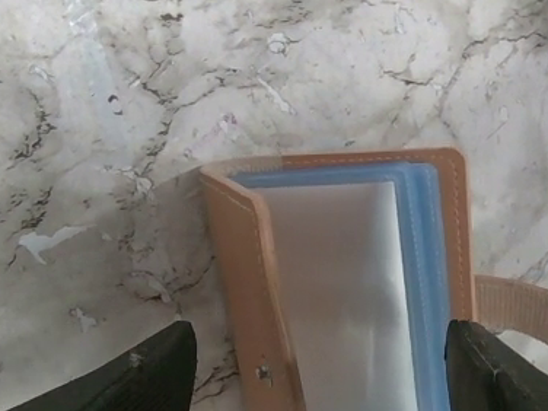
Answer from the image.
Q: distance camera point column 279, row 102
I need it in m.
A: 0.222 meters
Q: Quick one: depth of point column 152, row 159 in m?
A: 0.199 meters
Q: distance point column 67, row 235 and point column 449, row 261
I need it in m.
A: 0.111 meters
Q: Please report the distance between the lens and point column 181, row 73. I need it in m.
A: 0.202 meters
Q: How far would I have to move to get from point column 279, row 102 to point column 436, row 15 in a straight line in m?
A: 0.087 meters
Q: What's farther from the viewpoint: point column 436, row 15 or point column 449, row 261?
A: point column 436, row 15
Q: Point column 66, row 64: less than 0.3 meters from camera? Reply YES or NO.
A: YES
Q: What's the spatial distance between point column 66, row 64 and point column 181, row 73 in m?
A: 0.034 meters
